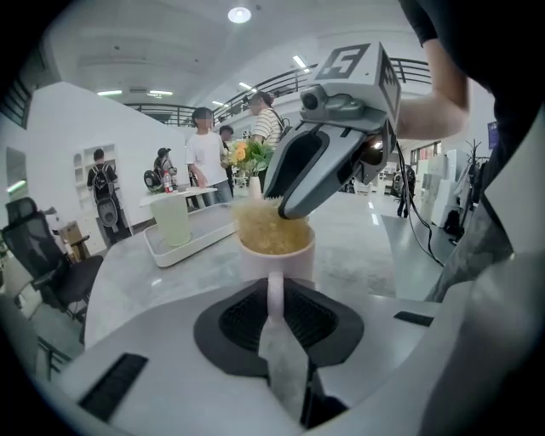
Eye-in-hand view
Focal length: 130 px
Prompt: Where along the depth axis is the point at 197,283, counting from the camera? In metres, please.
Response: 0.177 m

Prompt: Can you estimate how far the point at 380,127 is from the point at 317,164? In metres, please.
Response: 0.061 m

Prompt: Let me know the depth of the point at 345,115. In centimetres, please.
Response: 9.0 cm

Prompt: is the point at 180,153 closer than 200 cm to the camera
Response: no

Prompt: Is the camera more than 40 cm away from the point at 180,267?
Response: no

